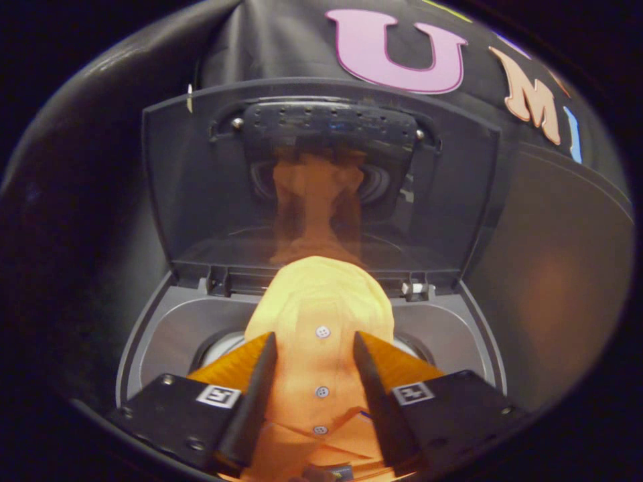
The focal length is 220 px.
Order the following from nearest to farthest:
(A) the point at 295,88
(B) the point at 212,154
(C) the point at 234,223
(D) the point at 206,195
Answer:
(A) the point at 295,88 < (B) the point at 212,154 < (D) the point at 206,195 < (C) the point at 234,223

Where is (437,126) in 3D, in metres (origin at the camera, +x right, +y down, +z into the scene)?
(0.098, -0.114, 0.144)

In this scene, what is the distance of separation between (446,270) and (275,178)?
21.8 centimetres

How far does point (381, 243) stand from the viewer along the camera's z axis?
219mm

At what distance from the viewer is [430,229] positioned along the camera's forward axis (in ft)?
0.672

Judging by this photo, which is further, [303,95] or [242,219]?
[242,219]

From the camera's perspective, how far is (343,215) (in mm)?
199

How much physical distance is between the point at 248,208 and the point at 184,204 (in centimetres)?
6.7

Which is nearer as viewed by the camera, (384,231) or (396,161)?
(396,161)

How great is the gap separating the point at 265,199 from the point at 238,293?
0.412 feet

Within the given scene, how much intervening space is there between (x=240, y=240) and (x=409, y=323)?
21.2 cm

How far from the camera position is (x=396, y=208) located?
0.637ft

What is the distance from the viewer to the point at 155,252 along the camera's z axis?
0.824ft

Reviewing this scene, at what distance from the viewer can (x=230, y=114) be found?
0.139 meters

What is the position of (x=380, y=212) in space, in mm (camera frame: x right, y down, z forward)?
(55, -31, 197)

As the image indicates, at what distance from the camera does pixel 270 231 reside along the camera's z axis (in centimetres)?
20.7

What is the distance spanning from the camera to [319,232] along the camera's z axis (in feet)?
0.686

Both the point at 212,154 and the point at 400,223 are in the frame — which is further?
the point at 400,223

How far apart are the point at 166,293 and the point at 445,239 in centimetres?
32.1

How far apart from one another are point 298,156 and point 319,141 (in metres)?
0.022

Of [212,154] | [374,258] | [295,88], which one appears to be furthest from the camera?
[374,258]

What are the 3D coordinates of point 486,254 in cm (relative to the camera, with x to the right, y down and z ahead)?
(21.5, 1.7, 22.7)

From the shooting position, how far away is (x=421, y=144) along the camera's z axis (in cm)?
15.4
